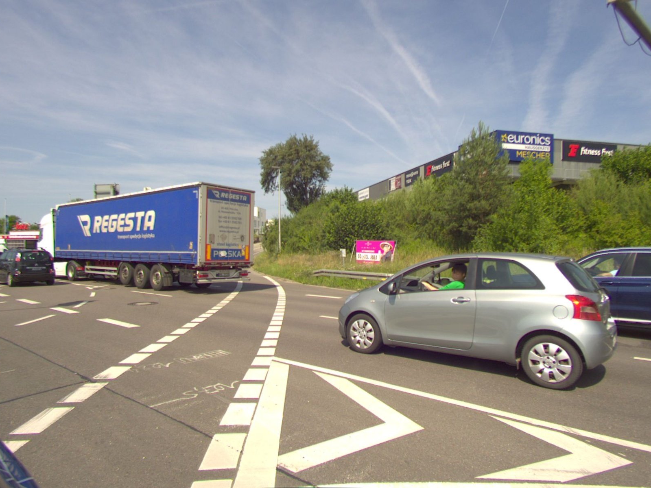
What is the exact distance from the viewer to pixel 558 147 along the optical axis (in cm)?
4471

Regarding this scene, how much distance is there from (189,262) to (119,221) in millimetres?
5575

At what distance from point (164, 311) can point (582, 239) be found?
25.4 metres

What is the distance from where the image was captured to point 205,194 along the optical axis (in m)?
14.0

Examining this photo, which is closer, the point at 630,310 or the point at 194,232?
the point at 630,310

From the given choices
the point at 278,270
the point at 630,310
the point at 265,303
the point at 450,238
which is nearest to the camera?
the point at 630,310

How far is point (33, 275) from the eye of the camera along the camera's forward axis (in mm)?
16595

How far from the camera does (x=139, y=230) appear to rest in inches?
657

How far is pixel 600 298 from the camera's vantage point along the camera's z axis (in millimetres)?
4441

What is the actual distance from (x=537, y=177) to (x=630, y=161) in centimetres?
545

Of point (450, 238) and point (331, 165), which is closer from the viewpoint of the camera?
point (450, 238)

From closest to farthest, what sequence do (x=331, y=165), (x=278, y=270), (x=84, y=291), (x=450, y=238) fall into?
(x=84, y=291) < (x=278, y=270) < (x=450, y=238) < (x=331, y=165)

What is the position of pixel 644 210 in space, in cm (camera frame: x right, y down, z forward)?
(1819, -184, 2370)

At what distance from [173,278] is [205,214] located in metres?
3.04

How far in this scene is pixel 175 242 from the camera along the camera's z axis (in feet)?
49.0

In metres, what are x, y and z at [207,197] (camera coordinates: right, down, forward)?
(-3.97, -1.53, 13.49)

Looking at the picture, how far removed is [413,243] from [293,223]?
45.8 ft

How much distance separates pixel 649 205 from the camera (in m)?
24.9

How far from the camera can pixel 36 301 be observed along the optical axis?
12425 mm

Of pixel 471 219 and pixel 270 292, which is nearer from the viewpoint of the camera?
pixel 270 292

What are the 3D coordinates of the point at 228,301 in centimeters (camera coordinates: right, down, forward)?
(-317, 180, 1307)

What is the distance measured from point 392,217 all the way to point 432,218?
4.35 metres

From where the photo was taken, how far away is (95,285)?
19.0 m
